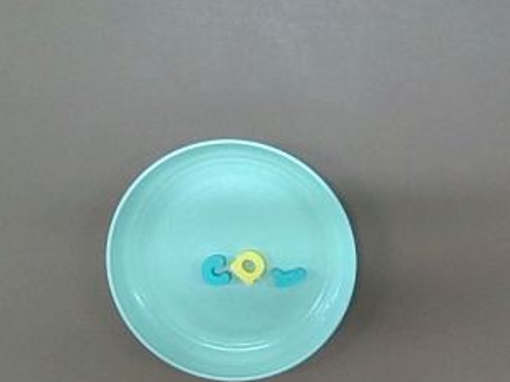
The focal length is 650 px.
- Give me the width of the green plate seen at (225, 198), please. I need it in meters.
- About 0.196 meters.
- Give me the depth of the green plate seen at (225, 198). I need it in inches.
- About 20.7 inches.
